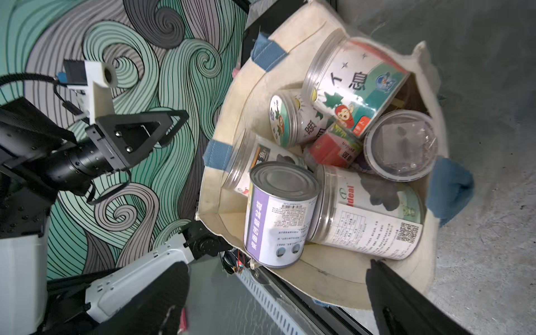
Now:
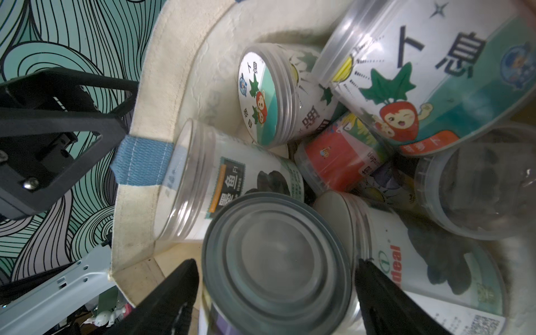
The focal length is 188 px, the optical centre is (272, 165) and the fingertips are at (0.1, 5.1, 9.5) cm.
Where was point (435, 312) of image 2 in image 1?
[375, 220]
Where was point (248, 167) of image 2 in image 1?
[272, 151]
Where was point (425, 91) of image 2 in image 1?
[348, 98]
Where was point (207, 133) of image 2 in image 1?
[252, 134]
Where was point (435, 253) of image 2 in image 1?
[376, 190]
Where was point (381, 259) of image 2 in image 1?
[341, 192]
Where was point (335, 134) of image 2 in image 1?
[324, 134]
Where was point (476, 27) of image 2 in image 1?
[361, 69]
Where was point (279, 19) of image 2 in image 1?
[290, 77]
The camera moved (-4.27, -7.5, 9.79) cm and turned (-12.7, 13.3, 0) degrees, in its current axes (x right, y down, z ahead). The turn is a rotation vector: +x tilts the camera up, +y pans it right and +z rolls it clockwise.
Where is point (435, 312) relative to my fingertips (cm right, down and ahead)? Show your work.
In image 1: (375, 220)
Lens distortion: small
Corrected for the turn = (375, 220) rotated by (12.7, -13.3, 0) degrees = (321, 174)
Parallax in y = 174 − 312 = -138 px
Pixels from centre = 174 − 165 = 9 px
Depth = (focal length × move down − pixels from centre × move ahead) / parallax = (188 × (-7.5) − 9 × 9.79) / (-138) = (-1410 − 88.11) / (-138) = -1498.11 / (-138) = 10.9 cm
Right of the camera ≈ 9.5 cm
Down from the camera ≈ 7.9 cm
Offset = (right, down, depth) − fingertips = (9.5, 7.9, 10.9) − (0.1, 5.1, 9.5) = (9.4, 2.8, 1.4) cm
Is that point where the fingertips would close? no
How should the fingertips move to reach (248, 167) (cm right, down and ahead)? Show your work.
In image 1: (272, 151)
Lens distortion: small
Corrected for the turn = (272, 151) rotated by (12.7, -13.3, 0) degrees = (226, 106)
Parallax in y = 106 − 167 = -61 px
Pixels from centre = 106 − 165 = -59 px
Depth = (focal length × move down − pixels from centre × move ahead) / parallax = (188 × (-7.5) − (-59) × 9.79) / (-61) = (-1410 − (-577.61)) / (-61) = -832.39 / (-61) = 13.6 cm
Right of the camera = (x − centre x) × depth / focal length = (248 − 272) × 13.6 / 188 = -1.7 cm
Down from the camera = (y − centre y) × depth / focal length = (167 − 165) × 13.6 / 188 = 0.1 cm
Offset = (right, down, depth) − fingertips = (-1.7, 0.1, 13.6) − (0.1, 5.1, 9.5) = (-1.8, -5.0, 4.1) cm
Is that point where the fingertips would close? no
